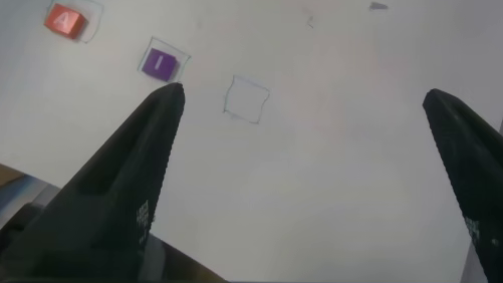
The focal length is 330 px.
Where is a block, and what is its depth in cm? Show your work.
Pixel: (65, 21)
Edges: (59, 33), (71, 9)
Size in the image = √((71 - 59)² + (33 - 9)²) = 27 px
Actual size ≈ 3.1 cm
Distance = focal length · actual size / size in the image = 330 · 3.1 / 27 = 37.9 cm
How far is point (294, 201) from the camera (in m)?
0.409
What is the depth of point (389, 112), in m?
0.449
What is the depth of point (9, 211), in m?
0.773
